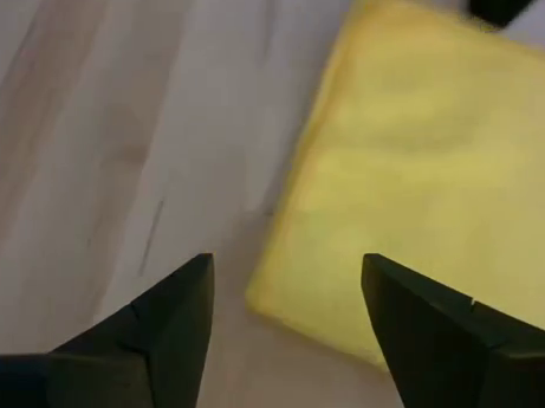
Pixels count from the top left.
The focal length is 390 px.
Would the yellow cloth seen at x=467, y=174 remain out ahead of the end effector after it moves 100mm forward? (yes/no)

no

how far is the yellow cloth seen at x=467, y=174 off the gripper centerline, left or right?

0.090m right

